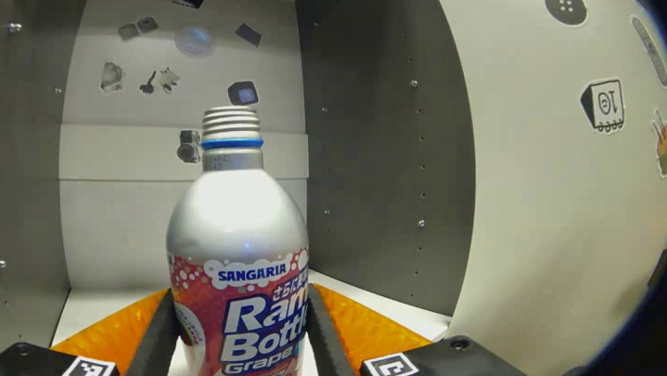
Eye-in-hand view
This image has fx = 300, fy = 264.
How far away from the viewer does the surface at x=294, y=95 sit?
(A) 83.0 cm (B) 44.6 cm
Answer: (B) 44.6 cm
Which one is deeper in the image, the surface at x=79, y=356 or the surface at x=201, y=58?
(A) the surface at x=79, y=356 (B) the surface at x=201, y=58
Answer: (B) the surface at x=201, y=58
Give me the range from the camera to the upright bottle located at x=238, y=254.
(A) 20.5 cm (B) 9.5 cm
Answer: (B) 9.5 cm
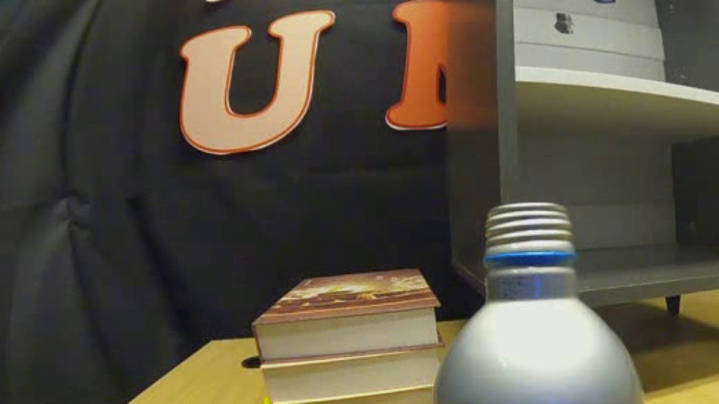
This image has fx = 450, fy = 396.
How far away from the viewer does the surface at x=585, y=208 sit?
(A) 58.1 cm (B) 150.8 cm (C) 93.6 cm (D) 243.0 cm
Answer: (A) 58.1 cm
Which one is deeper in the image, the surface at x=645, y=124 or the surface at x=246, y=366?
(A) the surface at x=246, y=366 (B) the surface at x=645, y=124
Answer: (A) the surface at x=246, y=366
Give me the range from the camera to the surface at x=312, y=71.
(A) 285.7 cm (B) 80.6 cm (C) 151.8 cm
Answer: (B) 80.6 cm
